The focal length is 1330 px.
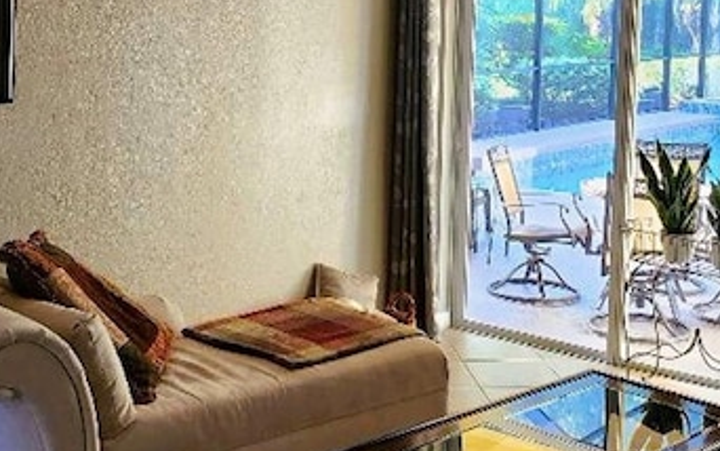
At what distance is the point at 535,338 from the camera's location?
6653mm

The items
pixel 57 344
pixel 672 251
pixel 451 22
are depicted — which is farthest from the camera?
pixel 451 22

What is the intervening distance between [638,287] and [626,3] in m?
1.34

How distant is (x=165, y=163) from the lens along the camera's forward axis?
523 centimetres

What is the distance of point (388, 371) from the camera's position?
4.59m

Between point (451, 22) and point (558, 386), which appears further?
point (451, 22)

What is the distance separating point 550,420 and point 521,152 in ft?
8.83

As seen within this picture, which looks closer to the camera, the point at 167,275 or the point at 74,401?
the point at 74,401

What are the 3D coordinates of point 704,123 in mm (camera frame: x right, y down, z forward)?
(1570, -466, 6063)

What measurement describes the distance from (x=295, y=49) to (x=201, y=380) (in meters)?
2.03

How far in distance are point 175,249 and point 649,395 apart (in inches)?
78.2

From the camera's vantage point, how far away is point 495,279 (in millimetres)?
6924

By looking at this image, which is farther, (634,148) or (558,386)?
(634,148)

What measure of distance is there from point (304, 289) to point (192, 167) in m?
0.96

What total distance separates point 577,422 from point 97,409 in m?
1.48

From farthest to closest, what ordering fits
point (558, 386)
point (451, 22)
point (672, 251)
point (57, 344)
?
point (451, 22), point (672, 251), point (558, 386), point (57, 344)

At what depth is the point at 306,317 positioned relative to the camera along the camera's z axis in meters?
4.99

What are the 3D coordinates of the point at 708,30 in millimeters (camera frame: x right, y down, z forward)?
(1571, -878, 5993)

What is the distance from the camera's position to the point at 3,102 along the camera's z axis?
15.0ft

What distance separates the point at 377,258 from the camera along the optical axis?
21.3 feet

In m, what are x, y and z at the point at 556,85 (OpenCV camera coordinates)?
(0.95, -0.68, 6.44)

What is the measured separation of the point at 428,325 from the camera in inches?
259

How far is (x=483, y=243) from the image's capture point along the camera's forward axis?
6.89m
